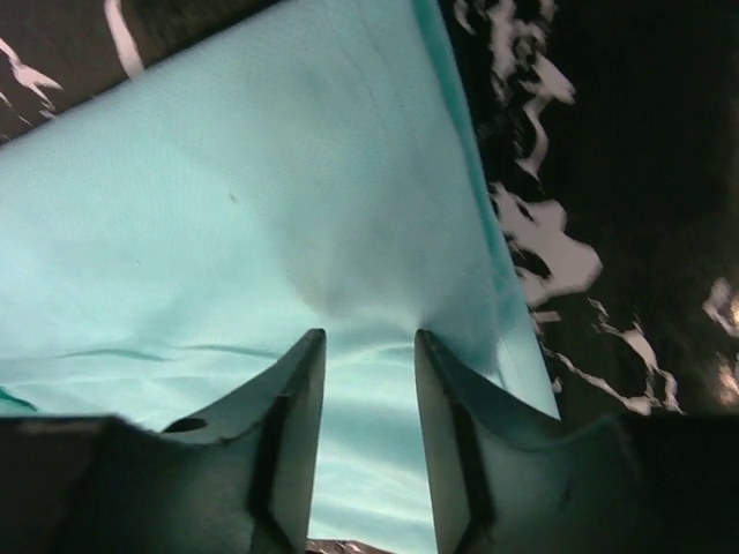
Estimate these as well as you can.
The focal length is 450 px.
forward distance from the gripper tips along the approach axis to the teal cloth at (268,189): 0.020 meters.
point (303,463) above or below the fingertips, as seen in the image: Below.
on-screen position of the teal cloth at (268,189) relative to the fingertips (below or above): Above.
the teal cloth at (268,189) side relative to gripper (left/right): Left.
